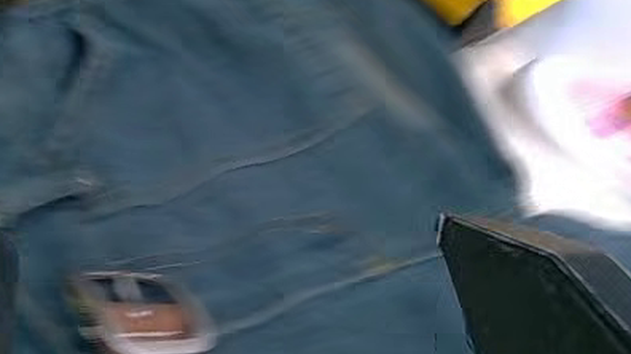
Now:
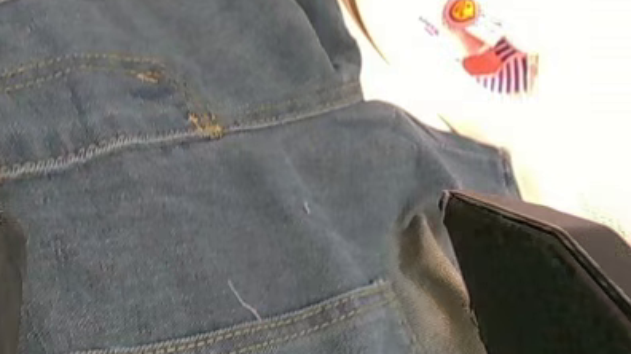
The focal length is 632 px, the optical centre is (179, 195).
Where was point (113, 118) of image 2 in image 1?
[298, 272]
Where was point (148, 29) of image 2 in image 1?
[319, 185]
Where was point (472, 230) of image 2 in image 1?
on the gripper
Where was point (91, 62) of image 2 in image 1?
[274, 225]
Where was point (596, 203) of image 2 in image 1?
out of view
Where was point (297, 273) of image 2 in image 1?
out of view
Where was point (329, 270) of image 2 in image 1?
out of view
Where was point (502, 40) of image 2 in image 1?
out of view
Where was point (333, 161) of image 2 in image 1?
hidden
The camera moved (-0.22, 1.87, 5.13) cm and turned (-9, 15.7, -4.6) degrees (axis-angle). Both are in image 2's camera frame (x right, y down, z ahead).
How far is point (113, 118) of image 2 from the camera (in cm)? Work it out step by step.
Match in image 1: (298, 272)
Lens distortion: small
With the camera's turn undone = (298, 272) rotated by (9, -15.7, 4.6) degrees = (120, 174)
Parallax in y = 174 - 118 = 56 px
Pixels from centre = 174 - 195 = -21 px
Depth = (focal length * move down - pixels from centre * move ahead) / parallax = (632 * 1.87 - (-21) * 5.13) / 56 = (1181.84 - (-107.73)) / 56 = 1289.57 / 56 = 23.0 cm
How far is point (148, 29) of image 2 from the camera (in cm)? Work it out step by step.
Match in image 1: (319, 185)
Lens distortion: small
With the camera's turn undone = (319, 185) rotated by (9, -15.7, 4.6) degrees = (148, 90)
Parallax in y = 90 - 29 = 61 px
Pixels from centre = 90 - 195 = -105 px
Depth = (focal length * move down - pixels from centre * move ahead) / parallax = (632 * 1.87 - (-105) * 5.13) / 61 = (1181.84 - (-538.65)) / 61 = 1720.49 / 61 = 28.2 cm
